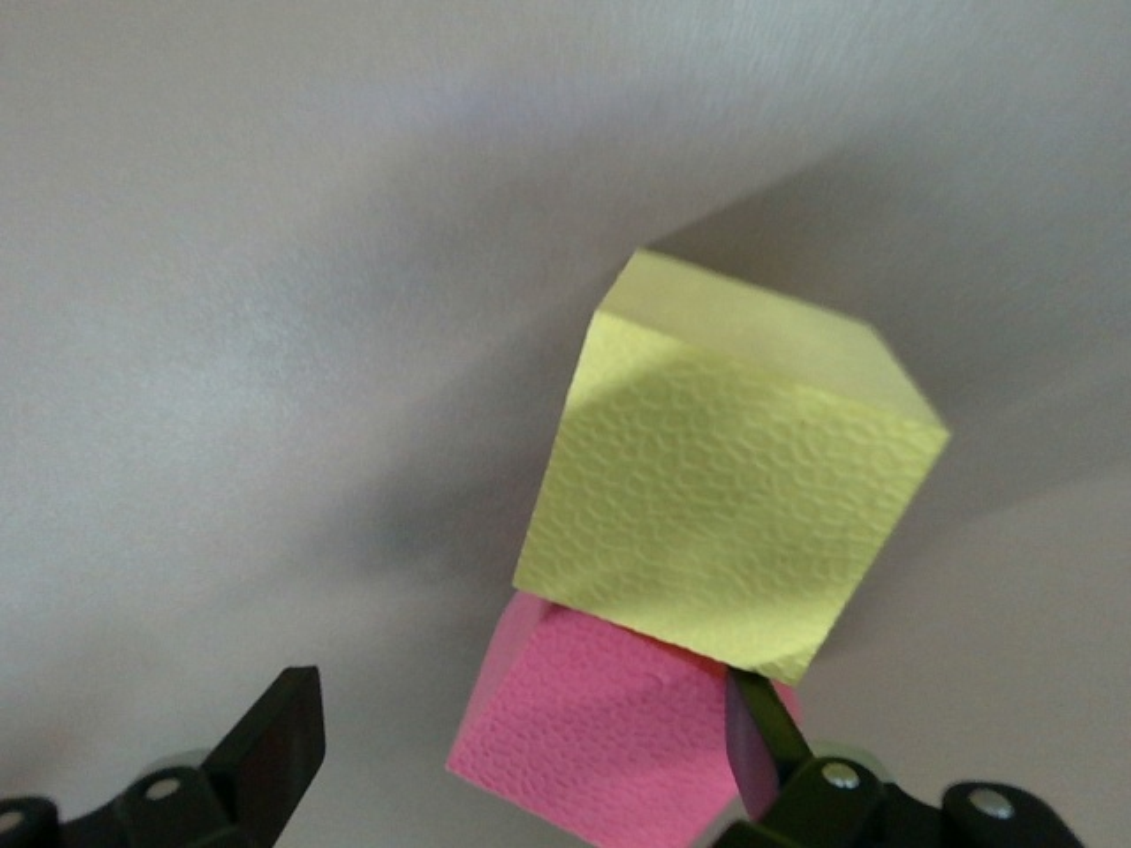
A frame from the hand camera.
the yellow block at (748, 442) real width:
6 cm
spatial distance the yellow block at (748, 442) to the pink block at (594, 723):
8 cm
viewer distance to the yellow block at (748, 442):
12 cm
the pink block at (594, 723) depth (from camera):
15 cm
